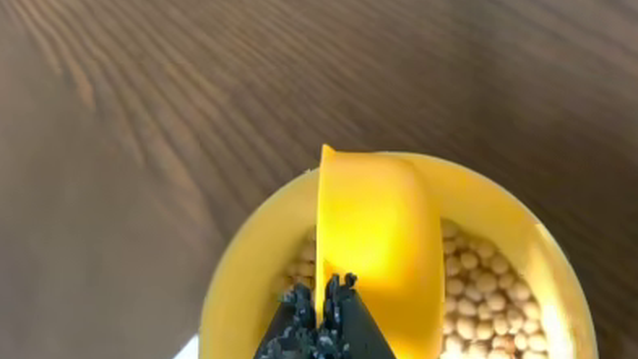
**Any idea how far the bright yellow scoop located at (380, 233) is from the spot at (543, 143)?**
I get 6.5 inches.

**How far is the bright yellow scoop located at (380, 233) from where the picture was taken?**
Maybe 4.4 inches.

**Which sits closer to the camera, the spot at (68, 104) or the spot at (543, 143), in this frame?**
The spot at (543, 143) is closer.

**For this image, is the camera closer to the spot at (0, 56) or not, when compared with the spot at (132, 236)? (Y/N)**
N.

